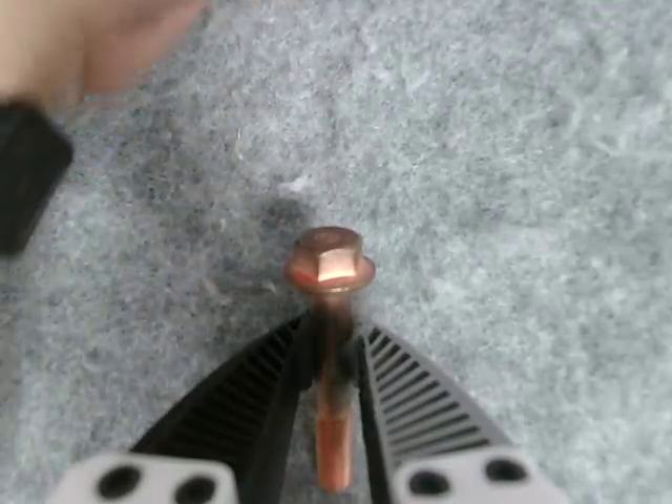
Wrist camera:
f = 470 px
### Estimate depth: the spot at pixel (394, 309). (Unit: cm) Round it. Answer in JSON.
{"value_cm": 13}

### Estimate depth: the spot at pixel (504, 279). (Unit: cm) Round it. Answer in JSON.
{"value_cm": 12}

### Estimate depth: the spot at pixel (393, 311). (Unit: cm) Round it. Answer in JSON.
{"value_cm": 13}

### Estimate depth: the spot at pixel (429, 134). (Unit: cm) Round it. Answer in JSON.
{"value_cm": 13}

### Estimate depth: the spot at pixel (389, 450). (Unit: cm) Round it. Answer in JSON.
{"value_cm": 8}

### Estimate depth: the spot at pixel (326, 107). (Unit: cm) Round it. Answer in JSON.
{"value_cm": 14}

